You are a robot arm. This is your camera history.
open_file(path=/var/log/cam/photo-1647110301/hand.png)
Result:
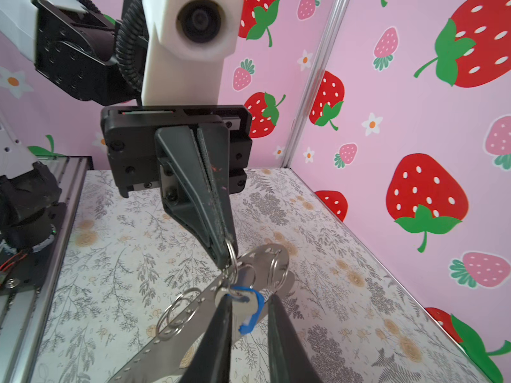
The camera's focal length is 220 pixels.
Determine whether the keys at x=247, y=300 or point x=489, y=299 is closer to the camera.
the keys at x=247, y=300
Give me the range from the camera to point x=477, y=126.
44.9 cm
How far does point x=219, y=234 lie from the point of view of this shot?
11.1 cm
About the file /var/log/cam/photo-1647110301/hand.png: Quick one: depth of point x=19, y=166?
30.5 cm
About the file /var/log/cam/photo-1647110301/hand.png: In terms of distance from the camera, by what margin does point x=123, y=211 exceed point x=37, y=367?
24.2 cm
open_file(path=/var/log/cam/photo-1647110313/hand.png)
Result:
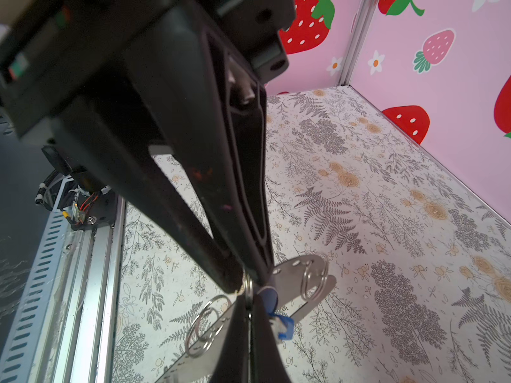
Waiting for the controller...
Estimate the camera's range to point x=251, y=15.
7.2 cm
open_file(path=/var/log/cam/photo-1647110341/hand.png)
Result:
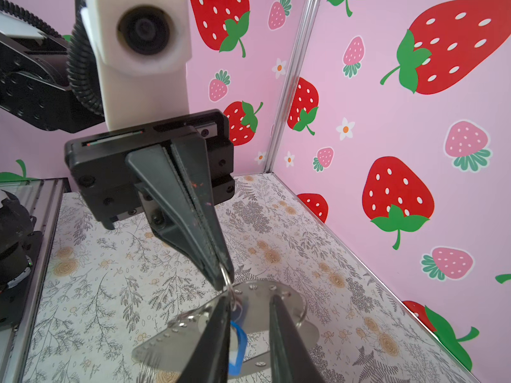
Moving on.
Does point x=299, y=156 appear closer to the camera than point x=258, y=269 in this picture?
no
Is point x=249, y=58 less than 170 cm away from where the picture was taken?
yes
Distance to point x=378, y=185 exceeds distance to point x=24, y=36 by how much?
42.1 cm
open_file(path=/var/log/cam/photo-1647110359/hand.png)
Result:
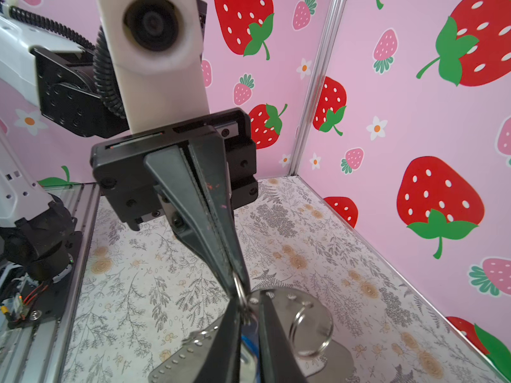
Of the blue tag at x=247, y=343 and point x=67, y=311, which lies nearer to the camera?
the blue tag at x=247, y=343
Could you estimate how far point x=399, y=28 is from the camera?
54.7 cm
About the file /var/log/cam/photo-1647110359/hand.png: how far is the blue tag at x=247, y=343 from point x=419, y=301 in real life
62.1 cm
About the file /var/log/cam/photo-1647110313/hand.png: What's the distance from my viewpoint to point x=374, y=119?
64.1 cm
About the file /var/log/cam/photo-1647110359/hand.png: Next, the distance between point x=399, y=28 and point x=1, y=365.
100.0 cm
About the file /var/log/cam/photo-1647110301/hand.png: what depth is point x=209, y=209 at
11.4 cm
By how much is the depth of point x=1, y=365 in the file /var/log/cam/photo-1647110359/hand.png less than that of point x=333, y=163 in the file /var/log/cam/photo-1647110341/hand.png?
40.6 cm
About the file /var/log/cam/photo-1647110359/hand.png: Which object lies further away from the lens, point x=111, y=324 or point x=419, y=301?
point x=419, y=301
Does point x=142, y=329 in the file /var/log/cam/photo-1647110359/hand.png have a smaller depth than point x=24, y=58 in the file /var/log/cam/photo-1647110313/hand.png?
no
